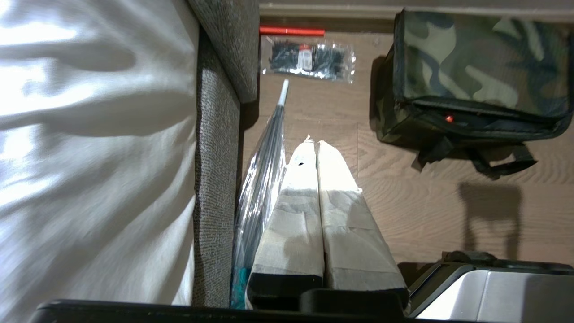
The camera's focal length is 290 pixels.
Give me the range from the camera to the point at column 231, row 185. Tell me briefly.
49.8 cm or so.

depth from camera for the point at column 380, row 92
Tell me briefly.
About 64.4 cm from the camera.

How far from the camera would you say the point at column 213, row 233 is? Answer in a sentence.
I'd say 39.4 cm.

